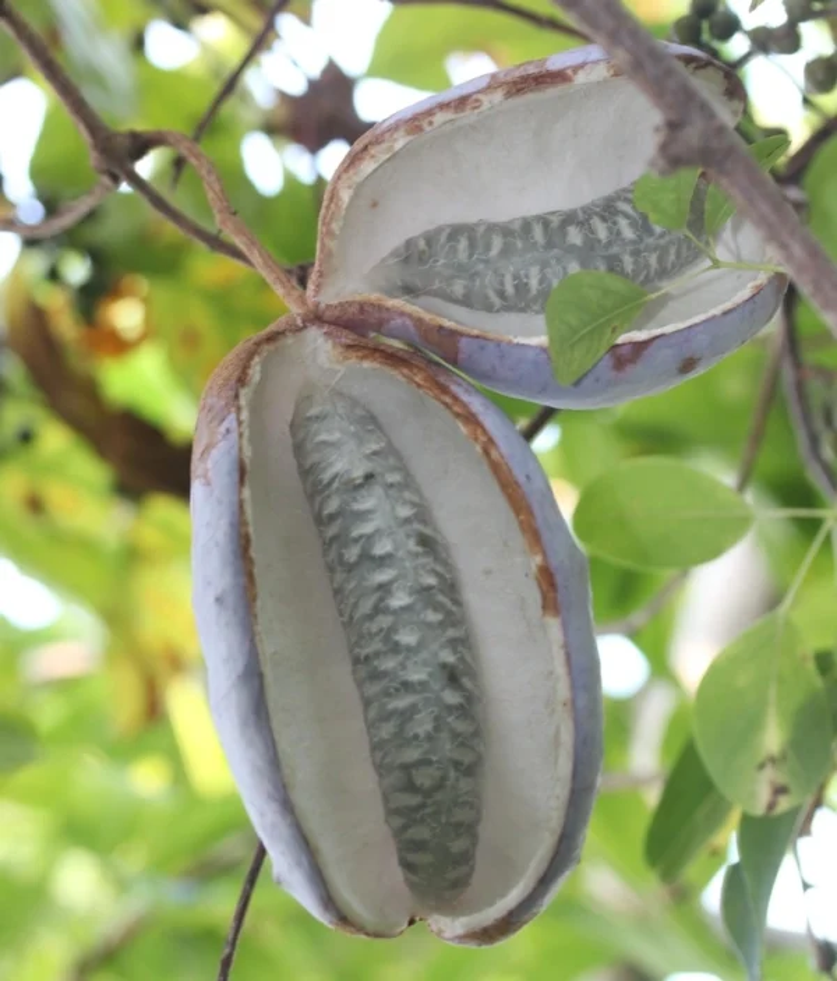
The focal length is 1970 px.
Next: overall length of the greyish seed mass near (399, 637). Report lengths in millimetres. Number only. -> 71
Judging by the image, how wide do you think the green leaf near (765, 719) is in millimetres? Number only. -> 22
width of the greyish seed mass near (399, 637) in millimetres? Number only. -> 17
